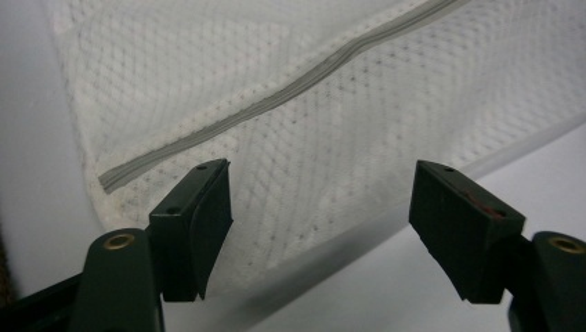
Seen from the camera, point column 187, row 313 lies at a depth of 5 in.
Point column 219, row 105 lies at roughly 6 in from the camera.
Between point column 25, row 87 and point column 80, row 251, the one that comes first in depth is point column 80, row 251.
